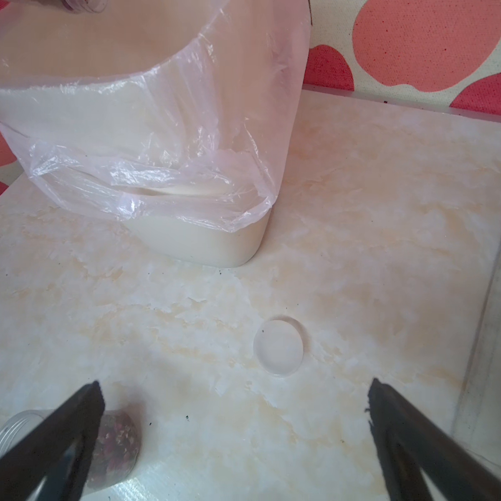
the jar at (115,453) left-right relation to gripper: left
measured fingertip distance to the round lid at (277,341) (inches): 9.5
TCP approach distance the jar at (115,453) (inches): 3.7
